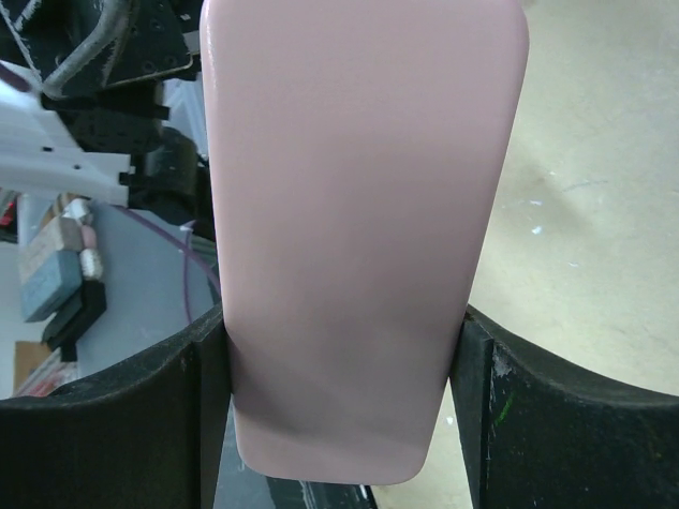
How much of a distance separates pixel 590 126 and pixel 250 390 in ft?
1.031

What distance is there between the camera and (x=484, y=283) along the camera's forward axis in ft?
1.111

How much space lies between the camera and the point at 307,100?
8.6cm

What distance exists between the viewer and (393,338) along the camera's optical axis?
0.370 ft

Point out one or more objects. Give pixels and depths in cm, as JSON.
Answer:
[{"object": "closed pale pink case", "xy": [360, 212], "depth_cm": 9.7}]

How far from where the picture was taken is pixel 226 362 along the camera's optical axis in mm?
121

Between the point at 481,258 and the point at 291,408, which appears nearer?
the point at 291,408

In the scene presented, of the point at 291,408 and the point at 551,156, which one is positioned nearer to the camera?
the point at 291,408

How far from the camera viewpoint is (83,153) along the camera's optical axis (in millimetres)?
387

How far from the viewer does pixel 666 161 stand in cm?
27.6

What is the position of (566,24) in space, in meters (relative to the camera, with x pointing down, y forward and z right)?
(-0.185, 0.334, 0.183)

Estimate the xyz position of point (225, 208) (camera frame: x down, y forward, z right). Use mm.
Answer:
(-11, 97, -26)

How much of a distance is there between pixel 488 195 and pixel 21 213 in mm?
1449

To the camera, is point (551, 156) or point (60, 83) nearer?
point (60, 83)

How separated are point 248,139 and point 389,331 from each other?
0.196ft

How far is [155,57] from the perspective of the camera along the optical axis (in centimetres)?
18.6

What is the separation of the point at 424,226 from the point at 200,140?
23.73 inches

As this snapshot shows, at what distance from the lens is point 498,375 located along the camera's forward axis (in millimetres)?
92
